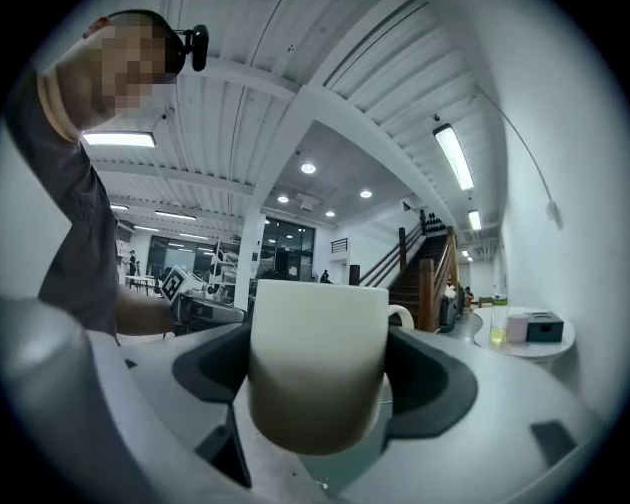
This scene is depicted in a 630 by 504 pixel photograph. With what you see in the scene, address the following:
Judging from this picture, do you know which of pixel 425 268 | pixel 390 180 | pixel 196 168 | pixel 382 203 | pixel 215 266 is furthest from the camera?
pixel 382 203

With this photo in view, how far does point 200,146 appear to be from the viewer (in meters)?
1.577

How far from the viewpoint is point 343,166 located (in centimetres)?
485.8

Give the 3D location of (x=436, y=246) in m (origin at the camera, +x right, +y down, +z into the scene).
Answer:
(4.030, -0.186, 4.203)

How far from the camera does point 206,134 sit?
55.06 inches

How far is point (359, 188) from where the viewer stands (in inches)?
240.23

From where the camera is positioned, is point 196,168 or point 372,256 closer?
point 196,168

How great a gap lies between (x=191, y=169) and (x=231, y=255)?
5.934 ft

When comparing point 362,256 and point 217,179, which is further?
point 362,256

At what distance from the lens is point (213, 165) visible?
2016 millimetres

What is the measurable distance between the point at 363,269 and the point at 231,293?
2809 mm

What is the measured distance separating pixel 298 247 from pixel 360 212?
390.5 cm

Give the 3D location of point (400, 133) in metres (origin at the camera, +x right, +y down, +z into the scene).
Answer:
(0.960, -1.340, 1.303)

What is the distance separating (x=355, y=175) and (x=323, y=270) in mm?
4952

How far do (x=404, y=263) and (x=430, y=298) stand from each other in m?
2.607

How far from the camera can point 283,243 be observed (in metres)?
7.446

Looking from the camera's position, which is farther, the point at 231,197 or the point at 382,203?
the point at 382,203

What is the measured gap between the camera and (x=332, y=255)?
331.07 inches

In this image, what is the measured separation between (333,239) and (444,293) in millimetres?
6682

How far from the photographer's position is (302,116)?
1.077 m

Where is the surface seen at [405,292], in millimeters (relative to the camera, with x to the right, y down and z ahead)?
(2033, 912, 3031)

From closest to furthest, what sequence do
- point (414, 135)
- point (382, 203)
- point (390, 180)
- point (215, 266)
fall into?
point (414, 135)
point (215, 266)
point (390, 180)
point (382, 203)

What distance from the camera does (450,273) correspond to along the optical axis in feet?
9.011
